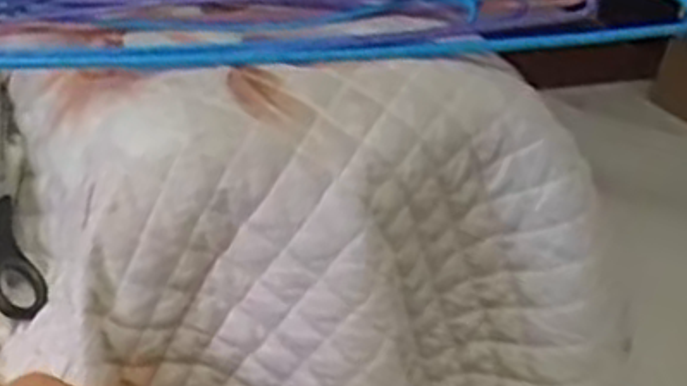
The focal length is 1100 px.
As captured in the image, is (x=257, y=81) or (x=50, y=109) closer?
(x=257, y=81)

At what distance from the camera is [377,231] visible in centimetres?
53.1

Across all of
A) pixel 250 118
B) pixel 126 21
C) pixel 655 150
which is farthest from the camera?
pixel 655 150

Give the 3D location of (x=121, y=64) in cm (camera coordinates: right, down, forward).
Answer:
(-10.9, -6.3, 53.1)

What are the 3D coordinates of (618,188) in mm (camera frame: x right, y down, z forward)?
(417, -9, 1754)

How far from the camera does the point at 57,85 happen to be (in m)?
0.574

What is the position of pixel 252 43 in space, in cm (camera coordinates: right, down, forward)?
(-4.6, -7.6, 55.4)

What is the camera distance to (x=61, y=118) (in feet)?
1.845

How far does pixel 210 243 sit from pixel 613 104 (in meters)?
1.283

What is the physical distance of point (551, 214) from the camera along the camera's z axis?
0.593 m

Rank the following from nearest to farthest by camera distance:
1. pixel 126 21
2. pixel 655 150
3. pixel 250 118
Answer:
pixel 250 118, pixel 126 21, pixel 655 150

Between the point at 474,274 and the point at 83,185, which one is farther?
the point at 474,274

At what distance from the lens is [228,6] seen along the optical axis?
0.589 m

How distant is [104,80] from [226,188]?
3.62 inches

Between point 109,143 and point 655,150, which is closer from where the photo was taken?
point 109,143

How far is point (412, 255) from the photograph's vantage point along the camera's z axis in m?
0.573

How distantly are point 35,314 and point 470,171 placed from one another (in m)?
0.232

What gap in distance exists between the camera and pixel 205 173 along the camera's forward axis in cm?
50.4

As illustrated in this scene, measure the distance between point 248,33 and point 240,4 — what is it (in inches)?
1.33

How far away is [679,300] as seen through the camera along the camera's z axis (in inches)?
51.34

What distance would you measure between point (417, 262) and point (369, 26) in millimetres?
125

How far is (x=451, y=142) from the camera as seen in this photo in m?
0.556

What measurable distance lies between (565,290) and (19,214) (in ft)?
1.004
